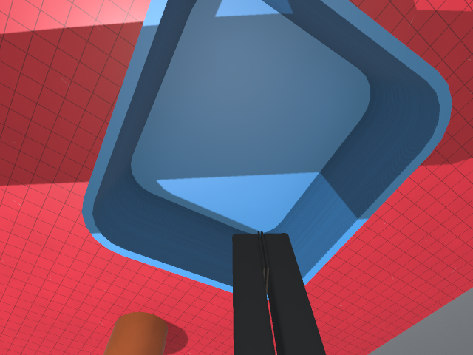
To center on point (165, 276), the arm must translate left.
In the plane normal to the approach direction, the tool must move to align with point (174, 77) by 6 centimetres to the left and 6 centimetres up.
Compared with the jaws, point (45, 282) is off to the left.
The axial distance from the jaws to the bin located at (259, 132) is 15 centimetres.
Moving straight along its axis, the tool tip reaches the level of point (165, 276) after 15 centimetres.
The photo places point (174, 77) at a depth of 22 centimetres.
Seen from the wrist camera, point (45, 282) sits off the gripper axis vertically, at 19 centimetres down.
